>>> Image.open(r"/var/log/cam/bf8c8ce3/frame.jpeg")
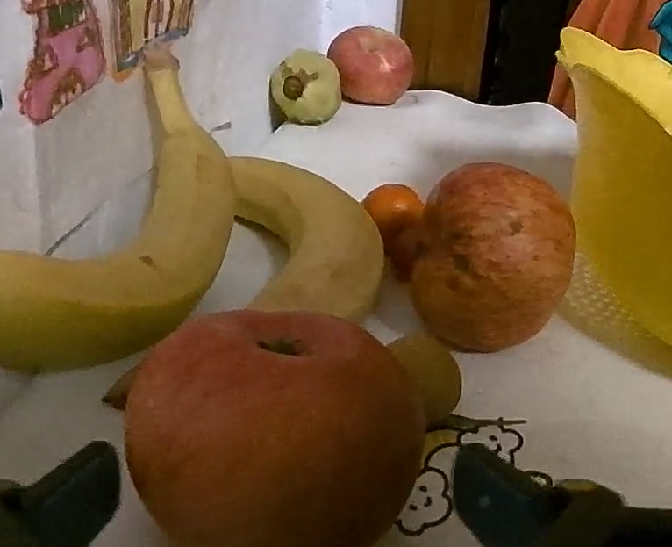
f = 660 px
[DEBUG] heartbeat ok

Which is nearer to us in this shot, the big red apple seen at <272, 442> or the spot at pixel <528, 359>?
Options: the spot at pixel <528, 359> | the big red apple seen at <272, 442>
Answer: the big red apple seen at <272, 442>
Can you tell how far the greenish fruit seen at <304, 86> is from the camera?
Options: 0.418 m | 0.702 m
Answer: 0.418 m
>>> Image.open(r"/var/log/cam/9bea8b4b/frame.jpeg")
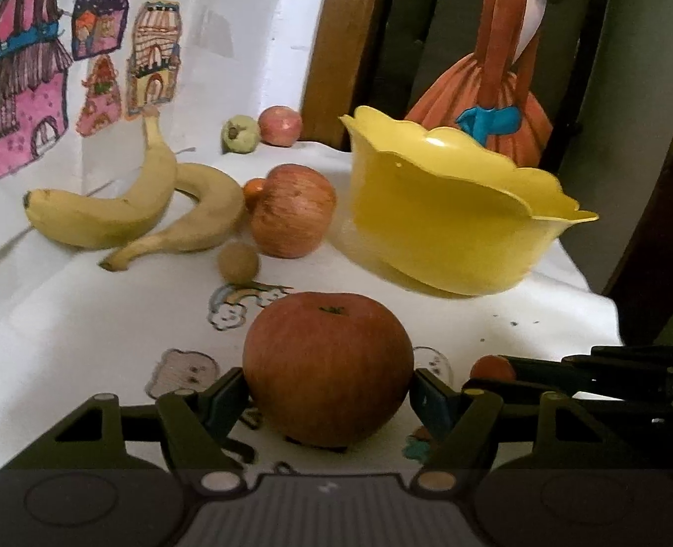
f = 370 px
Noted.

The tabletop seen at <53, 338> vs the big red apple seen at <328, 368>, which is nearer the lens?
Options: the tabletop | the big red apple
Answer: the big red apple
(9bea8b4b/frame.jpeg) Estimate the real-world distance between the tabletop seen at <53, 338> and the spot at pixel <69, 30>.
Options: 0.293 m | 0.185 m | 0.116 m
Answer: 0.185 m
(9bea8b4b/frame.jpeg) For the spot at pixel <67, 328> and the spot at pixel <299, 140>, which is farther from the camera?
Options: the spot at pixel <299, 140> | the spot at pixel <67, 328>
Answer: the spot at pixel <299, 140>
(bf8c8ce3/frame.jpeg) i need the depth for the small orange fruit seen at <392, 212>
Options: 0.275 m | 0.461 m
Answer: 0.275 m
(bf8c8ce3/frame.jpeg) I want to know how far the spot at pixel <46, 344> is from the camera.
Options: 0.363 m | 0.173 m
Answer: 0.173 m
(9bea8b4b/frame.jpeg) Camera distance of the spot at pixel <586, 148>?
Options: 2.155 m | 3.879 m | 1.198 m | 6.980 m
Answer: 1.198 m
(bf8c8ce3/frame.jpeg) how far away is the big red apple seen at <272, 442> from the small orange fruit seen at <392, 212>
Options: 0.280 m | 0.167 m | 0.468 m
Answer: 0.167 m
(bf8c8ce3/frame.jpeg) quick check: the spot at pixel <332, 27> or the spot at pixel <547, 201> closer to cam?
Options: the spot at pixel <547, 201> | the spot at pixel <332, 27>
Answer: the spot at pixel <547, 201>
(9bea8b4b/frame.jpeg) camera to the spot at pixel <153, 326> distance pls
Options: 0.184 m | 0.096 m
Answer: 0.184 m
